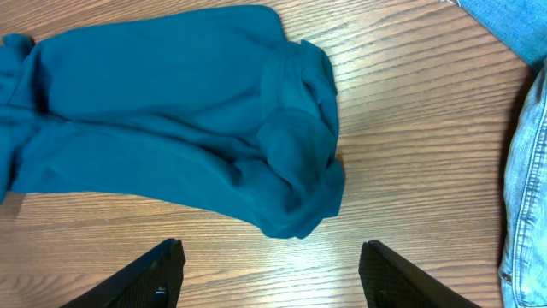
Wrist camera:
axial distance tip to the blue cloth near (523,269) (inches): 5.3
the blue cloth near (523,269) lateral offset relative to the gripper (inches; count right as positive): +10.0
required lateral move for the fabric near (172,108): left
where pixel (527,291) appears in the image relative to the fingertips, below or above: below
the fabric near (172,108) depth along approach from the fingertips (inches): 10.6
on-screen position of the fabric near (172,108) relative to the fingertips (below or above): above
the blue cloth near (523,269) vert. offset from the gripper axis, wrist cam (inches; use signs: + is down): +5.9
